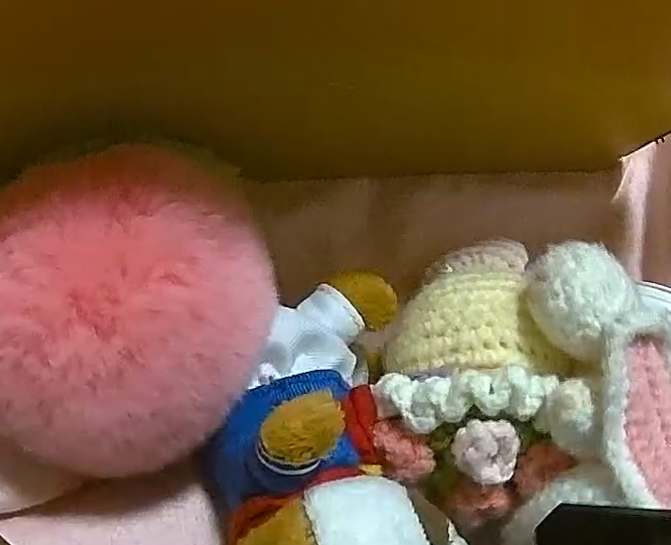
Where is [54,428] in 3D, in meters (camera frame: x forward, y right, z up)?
(0.143, -0.058, -0.030)

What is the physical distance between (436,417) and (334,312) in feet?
0.136

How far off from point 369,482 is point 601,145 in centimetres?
13.3

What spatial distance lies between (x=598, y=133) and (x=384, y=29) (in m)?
0.096

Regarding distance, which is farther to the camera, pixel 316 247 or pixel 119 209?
pixel 316 247

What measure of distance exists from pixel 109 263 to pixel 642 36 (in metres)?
0.126

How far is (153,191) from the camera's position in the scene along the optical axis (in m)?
0.152

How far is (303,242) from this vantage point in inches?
8.56

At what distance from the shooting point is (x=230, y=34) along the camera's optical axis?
13.5 cm

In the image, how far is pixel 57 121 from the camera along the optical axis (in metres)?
0.151

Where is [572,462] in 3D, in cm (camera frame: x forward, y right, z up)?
(15.3, 5.2, -4.0)

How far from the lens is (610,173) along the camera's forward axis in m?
0.234

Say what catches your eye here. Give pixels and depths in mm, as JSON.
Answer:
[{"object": "yellow box", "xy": [192, 59], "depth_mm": 141}, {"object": "pink pompom", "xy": [107, 311], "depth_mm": 142}]

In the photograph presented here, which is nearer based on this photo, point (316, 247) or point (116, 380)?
point (116, 380)

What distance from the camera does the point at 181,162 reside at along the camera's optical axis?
0.532ft

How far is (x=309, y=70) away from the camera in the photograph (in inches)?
6.06

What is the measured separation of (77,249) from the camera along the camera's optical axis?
143mm
